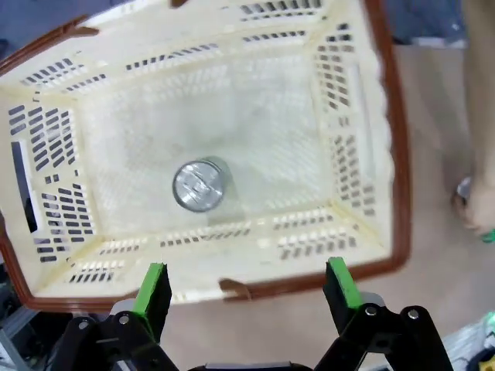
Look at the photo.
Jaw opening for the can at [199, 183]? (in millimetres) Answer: Roughly 53 millimetres.
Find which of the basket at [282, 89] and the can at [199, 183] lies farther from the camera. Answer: Farther: the basket
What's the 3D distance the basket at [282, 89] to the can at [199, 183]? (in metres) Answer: 0.195 metres
